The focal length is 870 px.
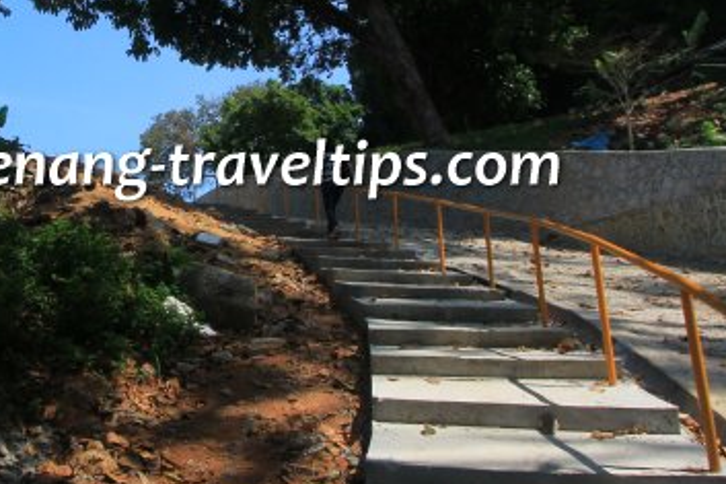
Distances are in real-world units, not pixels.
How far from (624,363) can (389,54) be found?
12.1 metres

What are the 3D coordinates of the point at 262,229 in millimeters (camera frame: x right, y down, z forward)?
(-1434, -177, 12252)

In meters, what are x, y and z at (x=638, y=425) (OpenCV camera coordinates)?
(1.38, 0.92, 5.04)

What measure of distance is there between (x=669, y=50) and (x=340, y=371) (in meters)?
17.6

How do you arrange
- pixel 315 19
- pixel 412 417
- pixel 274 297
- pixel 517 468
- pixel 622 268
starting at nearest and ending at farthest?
pixel 517 468 < pixel 412 417 < pixel 274 297 < pixel 622 268 < pixel 315 19

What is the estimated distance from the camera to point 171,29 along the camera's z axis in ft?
56.6

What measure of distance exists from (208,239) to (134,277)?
2.33 metres

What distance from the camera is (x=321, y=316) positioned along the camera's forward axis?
7.50 m

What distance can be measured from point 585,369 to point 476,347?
2.82 ft

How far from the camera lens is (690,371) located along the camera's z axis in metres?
5.88

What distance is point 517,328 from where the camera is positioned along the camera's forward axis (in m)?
6.71

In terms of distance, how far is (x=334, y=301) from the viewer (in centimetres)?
799

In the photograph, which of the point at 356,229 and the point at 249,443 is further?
the point at 356,229

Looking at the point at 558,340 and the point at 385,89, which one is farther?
the point at 385,89

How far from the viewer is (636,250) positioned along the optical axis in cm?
1196

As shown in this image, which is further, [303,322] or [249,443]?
[303,322]

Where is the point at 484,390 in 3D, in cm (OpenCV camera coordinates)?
(67, 85, 550)

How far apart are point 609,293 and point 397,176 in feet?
26.0

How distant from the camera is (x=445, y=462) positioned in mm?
4391

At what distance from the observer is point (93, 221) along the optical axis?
7.52 m

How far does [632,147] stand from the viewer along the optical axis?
46.8 feet

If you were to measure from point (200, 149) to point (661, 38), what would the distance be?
1954cm

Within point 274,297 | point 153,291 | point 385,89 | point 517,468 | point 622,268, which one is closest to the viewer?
point 517,468
